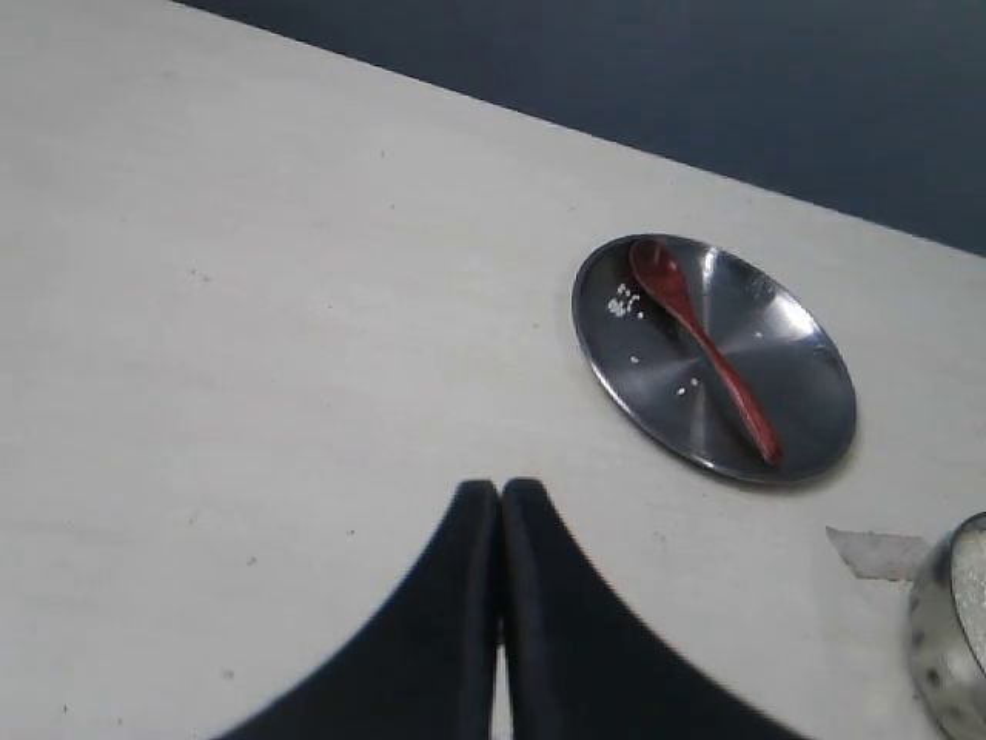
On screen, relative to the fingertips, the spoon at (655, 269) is higher.
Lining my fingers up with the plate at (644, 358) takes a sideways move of 9.5 cm to the right.
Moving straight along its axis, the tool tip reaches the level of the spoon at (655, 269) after 39.8 cm.
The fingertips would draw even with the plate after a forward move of 33.8 cm.
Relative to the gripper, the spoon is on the right.
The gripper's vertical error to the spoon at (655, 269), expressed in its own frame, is 6.6 cm down.
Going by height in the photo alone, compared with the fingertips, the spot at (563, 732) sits lower.
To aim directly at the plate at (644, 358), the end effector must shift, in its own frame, down.
